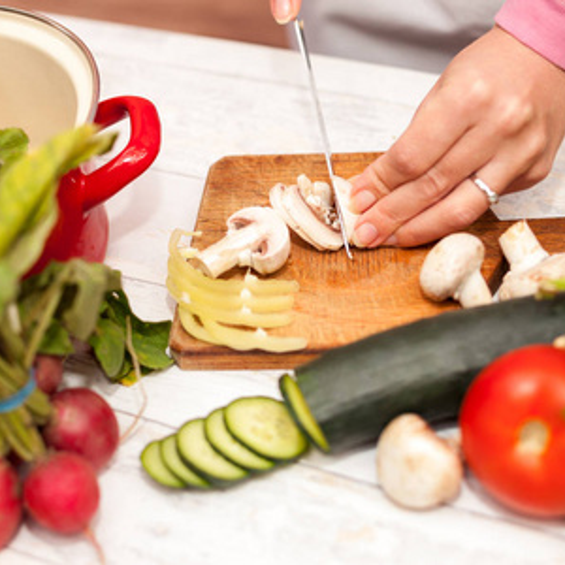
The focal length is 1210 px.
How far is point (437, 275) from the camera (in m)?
0.59
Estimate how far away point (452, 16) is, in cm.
73.0
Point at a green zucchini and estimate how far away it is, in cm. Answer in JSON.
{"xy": [415, 370], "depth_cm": 53.8}
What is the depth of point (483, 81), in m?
0.59
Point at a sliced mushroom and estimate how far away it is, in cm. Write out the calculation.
Pixel: (249, 243)
Edge pixels: (198, 264), (287, 226)
Span in pixels = √((287 − 198)² + (264 − 226)²) = 97 px
Real span ≈ 4.9 cm
Distance = focal length × real span / span in pixels = 1210 × 4.9 / 97 = 61.1 cm
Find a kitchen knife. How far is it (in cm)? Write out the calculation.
Pixel: (322, 125)
Edge pixels: (298, 17), (349, 257)
Span in pixels = √((349 − 298)² + (257 − 17)²) = 245 px
Real span ≈ 13.3 cm
Distance = focal length × real span / span in pixels = 1210 × 13.3 / 245 = 65.7 cm
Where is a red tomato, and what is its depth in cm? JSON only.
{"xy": [535, 435], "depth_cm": 50.4}
